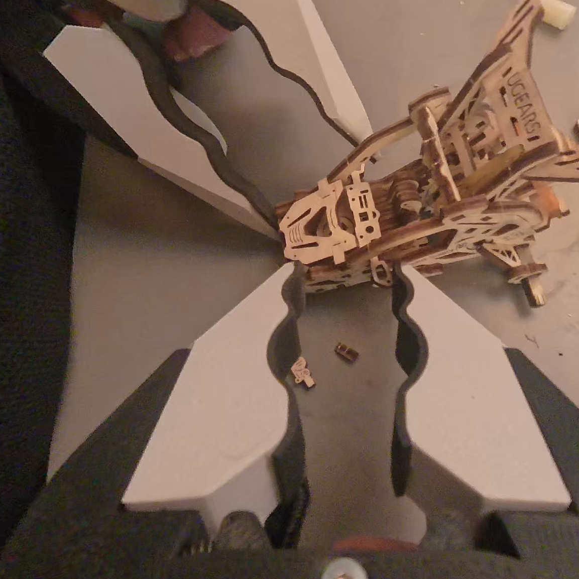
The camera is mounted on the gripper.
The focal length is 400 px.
Estimate the distance from the camera to the white tube at pixel (556, 13). Roughly is fine. -> roughly 0.19 m
Estimate the distance from the camera to the point at (71, 311). Roughly is fine. -> roughly 0.20 m
Estimate the distance from the camera to the point at (234, 92). Roughly is fine. -> roughly 0.22 m
Estimate the distance from the camera to the point at (2, 390). Roughly is fine. -> roughly 0.16 m
Estimate the distance from the camera to the point at (295, 483). Roughly is fine. -> roughly 0.08 m
